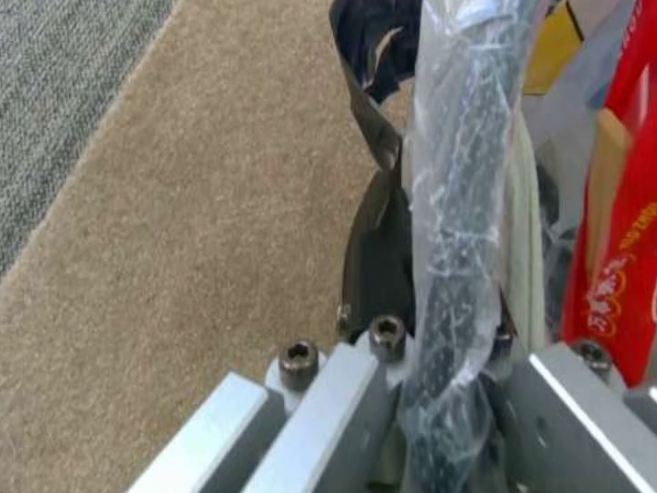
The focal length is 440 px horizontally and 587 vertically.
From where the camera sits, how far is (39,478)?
1.046 feet

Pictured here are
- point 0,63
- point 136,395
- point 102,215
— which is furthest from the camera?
point 0,63

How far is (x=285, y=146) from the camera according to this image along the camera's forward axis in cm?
37.8

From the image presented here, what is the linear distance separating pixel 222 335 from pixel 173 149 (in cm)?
12.6

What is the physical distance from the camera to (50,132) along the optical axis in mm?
386

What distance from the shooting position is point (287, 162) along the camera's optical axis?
375mm

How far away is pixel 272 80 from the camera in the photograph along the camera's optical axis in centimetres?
39.4

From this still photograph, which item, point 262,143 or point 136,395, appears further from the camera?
point 262,143

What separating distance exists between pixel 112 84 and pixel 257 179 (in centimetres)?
14.6

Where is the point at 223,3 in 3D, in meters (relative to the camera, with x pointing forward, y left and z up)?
(0.413, 0.096, 0.169)

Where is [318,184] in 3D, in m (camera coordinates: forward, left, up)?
(0.370, 0.007, 0.039)

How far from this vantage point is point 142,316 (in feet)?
1.132

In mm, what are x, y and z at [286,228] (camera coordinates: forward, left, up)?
(362, 33, 11)

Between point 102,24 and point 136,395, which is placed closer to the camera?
point 136,395

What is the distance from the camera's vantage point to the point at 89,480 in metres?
0.318

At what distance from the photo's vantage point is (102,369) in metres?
0.336

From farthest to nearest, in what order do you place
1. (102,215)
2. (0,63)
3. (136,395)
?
(0,63)
(102,215)
(136,395)

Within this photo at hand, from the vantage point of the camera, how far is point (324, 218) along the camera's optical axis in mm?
363

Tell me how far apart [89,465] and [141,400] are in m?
0.043

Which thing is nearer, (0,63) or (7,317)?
(7,317)

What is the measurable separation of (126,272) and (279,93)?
16.3 centimetres

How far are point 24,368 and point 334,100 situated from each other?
279 mm

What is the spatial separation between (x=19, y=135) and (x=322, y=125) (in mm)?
250
